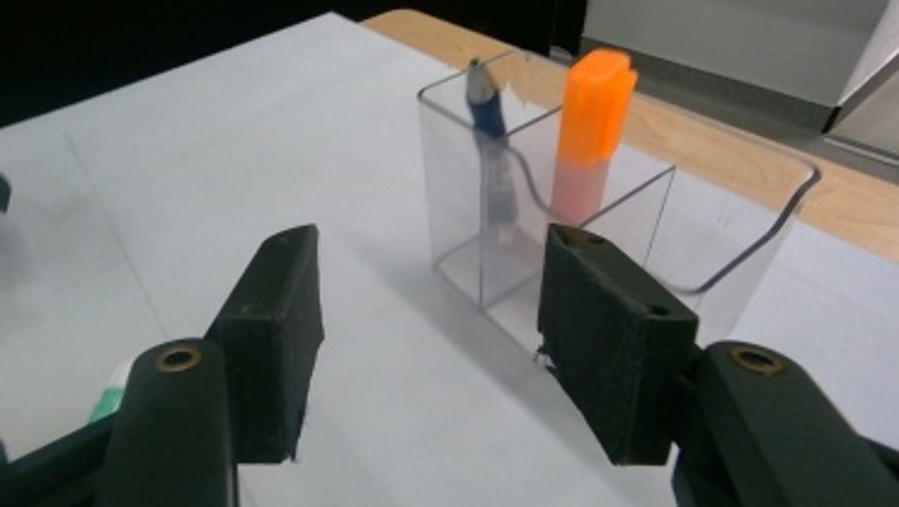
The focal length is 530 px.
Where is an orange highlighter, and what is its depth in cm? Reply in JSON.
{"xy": [602, 76], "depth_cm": 17.8}
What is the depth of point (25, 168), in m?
0.404
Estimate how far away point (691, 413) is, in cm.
6.9
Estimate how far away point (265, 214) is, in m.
0.331
